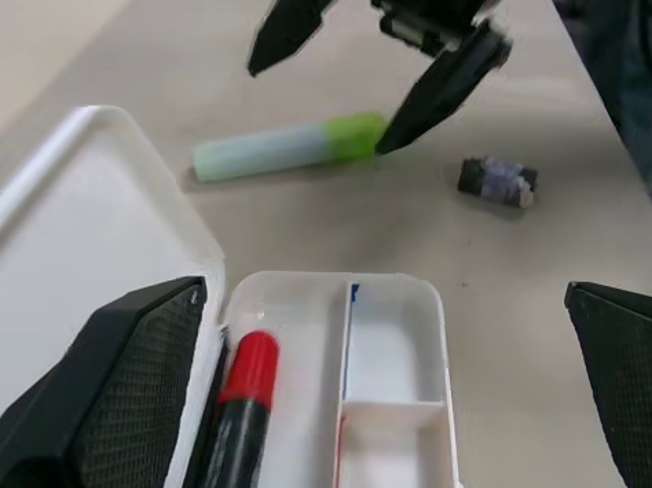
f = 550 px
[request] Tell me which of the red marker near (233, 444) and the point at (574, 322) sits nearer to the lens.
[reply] The point at (574, 322)
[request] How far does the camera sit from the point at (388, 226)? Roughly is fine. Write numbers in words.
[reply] Twenty-seven centimetres
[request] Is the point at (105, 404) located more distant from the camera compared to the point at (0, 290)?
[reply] No
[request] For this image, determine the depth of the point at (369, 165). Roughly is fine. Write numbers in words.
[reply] Thirty centimetres
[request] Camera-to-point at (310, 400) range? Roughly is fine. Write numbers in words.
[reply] Twenty centimetres
